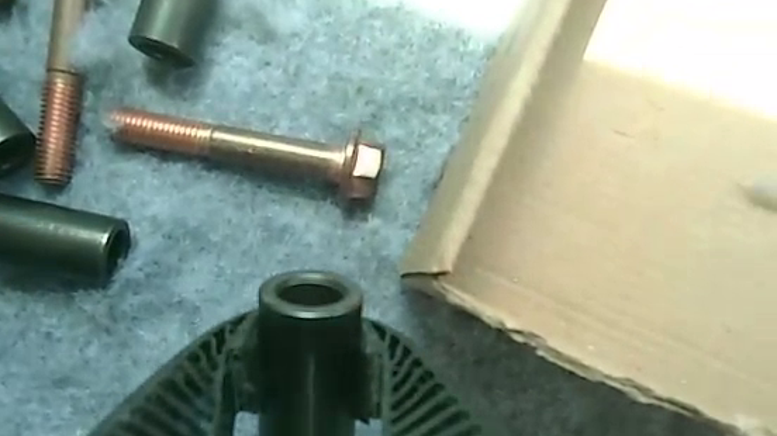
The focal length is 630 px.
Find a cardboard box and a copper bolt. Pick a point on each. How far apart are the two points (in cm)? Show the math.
Cardboard box: pixel (600, 221), depth ≈ 17.3 cm
Copper bolt: pixel (352, 165), depth ≈ 16.0 cm
Difference across the image ≈ 6.9 cm
Depth difference = 17.3 - 16.0 = 1.3 cm
Distance = √(difference across the image² + depth difference²) = √(6.9² + 1.3²) = 7.0 cm
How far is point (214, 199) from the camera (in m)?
0.173
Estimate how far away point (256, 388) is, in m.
0.109
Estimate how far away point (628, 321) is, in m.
0.170
